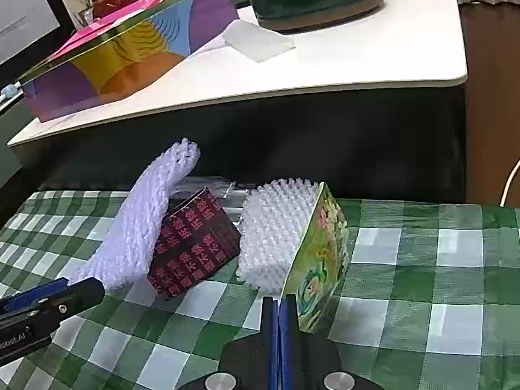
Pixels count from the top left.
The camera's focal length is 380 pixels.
<question>To switch this shot from landscape to portrait, suppose you rotate it a quarter turn to the right, clockwise. Would the dark red patterned packet at (193,250) then sit above or below the green snack wrapper?</question>
<answer>above</answer>
<question>Looking at this photo, which side of the dark red patterned packet at (193,250) holds the green snack wrapper, left or right?</question>
<answer>right</answer>
